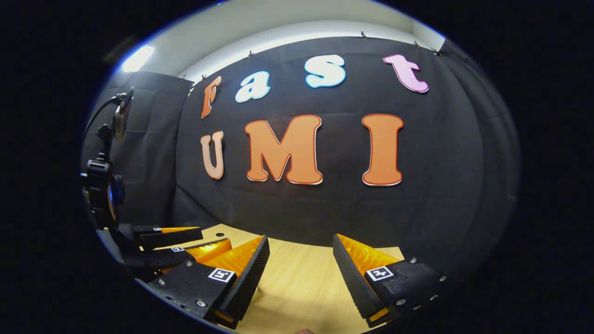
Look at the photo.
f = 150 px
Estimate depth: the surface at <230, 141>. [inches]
Approximately 28.2 inches.
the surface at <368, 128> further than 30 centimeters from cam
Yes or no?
Yes.
